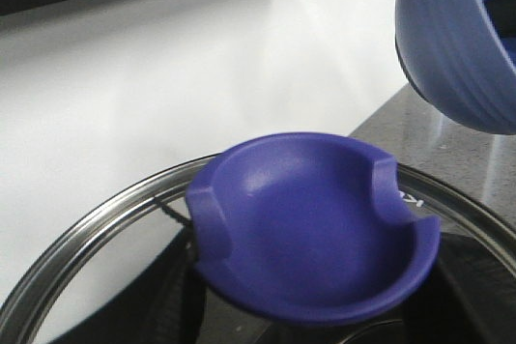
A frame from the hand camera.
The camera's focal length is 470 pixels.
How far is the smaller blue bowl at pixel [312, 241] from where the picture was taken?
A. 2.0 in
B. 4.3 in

B.

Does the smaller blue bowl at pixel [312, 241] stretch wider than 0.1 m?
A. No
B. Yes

A.

